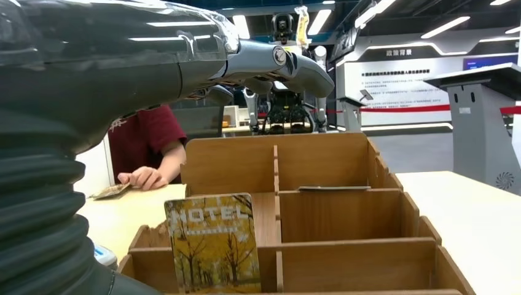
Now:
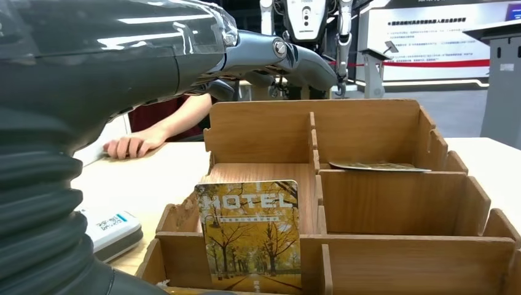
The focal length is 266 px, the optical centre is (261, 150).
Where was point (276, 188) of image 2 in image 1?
[234, 201]
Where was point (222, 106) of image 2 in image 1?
[197, 142]
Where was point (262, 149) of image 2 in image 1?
[233, 180]
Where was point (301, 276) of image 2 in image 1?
[261, 285]
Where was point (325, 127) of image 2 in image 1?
[289, 158]
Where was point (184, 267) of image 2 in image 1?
[154, 282]
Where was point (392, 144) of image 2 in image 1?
[348, 171]
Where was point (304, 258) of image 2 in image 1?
[262, 266]
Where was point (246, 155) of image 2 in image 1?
[219, 186]
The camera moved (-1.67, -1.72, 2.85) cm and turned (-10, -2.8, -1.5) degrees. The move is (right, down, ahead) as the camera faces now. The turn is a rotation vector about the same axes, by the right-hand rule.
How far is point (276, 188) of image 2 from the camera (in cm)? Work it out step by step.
Match in image 1: (234, 201)
Lens distortion: small
With the camera's turn undone = (234, 201) rotated by (10, 2.8, 1.5) degrees = (247, 153)
Shift in y = 153 - 188 = -35 px
Pixels from centre = 153 - 150 = 3 px
Depth = (focal length · move down - pixels from centre · move ahead) / shift = (266 · (-1.72) - 3 · 2.85) / (-35) = (-457.52 - 8.55) / (-35) = -466.07 / (-35) = 13.3 cm
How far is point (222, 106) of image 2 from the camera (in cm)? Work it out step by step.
Match in image 1: (197, 142)
Lens distortion: small
With the camera's turn undone = (197, 142) rotated by (10, 2.8, 1.5) degrees = (210, 94)
Shift in x = 210 - 222 = -12 px
Pixels from centre = 210 - 261 = -51 px
Depth = (focal length · move right - pixels from centre · move ahead) / shift = (266 · (-1.67) - (-51) · 2.85) / (-12) = (-444.22 - (-145.35)) / (-12) = -298.87 / (-12) = 24.9 cm
